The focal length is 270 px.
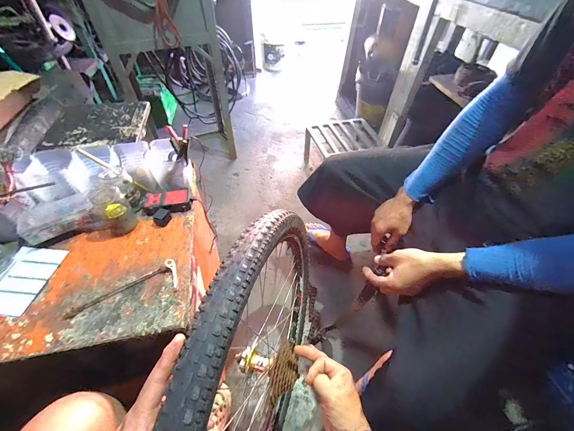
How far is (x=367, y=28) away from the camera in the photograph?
166.6cm

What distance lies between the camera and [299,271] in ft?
2.538

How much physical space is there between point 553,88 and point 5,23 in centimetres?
220.5

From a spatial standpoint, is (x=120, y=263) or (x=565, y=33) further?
(x=120, y=263)

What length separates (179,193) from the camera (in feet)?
2.210

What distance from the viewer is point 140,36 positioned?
111.6 cm

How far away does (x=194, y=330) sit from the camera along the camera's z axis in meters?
0.309

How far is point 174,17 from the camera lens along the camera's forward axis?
39.62 inches

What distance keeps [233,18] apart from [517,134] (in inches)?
77.98

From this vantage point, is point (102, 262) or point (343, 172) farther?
point (343, 172)

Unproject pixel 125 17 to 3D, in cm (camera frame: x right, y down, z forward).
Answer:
(-61.7, -75.8, 103.0)

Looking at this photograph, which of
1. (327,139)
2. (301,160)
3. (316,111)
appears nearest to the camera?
(327,139)

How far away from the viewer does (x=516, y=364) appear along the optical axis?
842mm

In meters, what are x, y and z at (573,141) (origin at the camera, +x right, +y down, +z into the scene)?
(0.432, -0.112, 0.405)

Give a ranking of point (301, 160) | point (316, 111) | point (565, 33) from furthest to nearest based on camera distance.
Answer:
point (316, 111)
point (301, 160)
point (565, 33)

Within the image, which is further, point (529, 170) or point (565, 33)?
point (529, 170)

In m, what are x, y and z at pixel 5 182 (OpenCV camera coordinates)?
(-0.593, -0.069, 0.567)

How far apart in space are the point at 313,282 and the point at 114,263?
0.715 m

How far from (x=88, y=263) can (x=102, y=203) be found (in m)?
0.133

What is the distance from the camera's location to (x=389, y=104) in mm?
1375

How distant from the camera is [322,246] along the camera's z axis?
3.493 ft

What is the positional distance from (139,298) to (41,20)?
4.096 feet

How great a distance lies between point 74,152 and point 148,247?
1.040 feet
